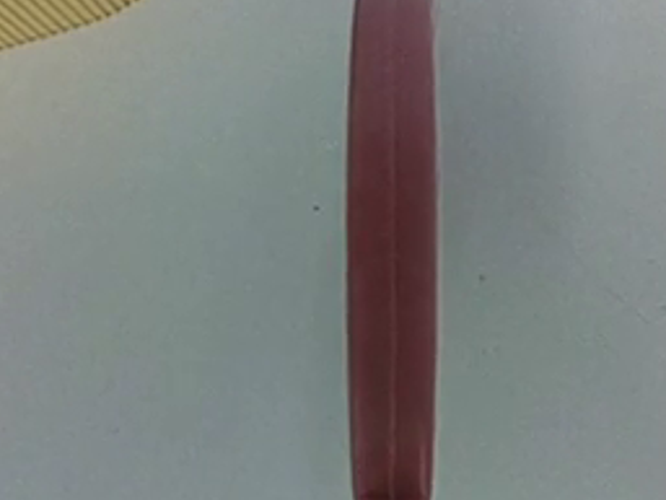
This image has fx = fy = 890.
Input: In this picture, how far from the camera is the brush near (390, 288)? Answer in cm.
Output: ~10.0 cm
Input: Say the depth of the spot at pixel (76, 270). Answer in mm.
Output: ~345 mm
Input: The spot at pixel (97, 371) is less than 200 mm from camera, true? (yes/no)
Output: No
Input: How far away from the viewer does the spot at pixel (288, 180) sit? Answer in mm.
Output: ~341 mm
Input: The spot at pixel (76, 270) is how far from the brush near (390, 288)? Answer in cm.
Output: ~26.8 cm
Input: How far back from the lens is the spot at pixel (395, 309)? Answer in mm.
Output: ~99 mm
